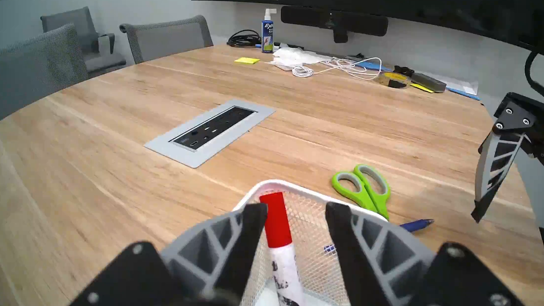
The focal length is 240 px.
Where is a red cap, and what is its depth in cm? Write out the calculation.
Position in the image: (277, 221)
Endpoints: (270, 193), (280, 246)
Apparent span = sqrt((280 - 270)**2 + (246 - 193)**2) = 54 px
Real span ~ 3.6 cm
Distance = focal length * real span / apparent span = 240 * 3.6 / 54 = 16.0 cm
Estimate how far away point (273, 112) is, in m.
0.53
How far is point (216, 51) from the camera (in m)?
1.03
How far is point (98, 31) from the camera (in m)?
1.86
